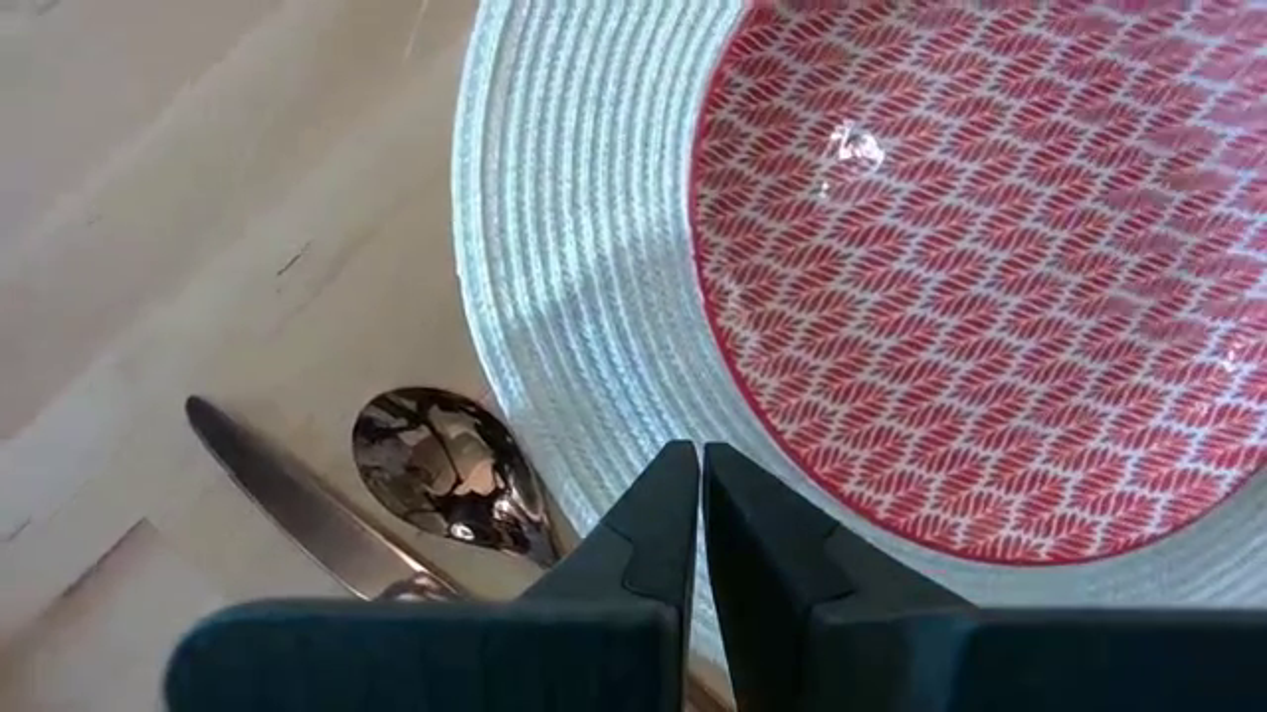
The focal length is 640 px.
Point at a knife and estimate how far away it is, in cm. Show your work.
Pixel: (359, 552)
Edge pixels: (294, 539), (331, 490)
Span in pixels = √((331 − 294)² + (539 − 490)²) = 61 px
Physical span ≈ 1.8 cm
Distance = focal length × physical span / span in pixels = 640 × 1.8 / 61 = 18.9 cm
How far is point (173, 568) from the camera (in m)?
0.192
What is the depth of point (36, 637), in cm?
18.9
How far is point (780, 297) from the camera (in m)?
0.192
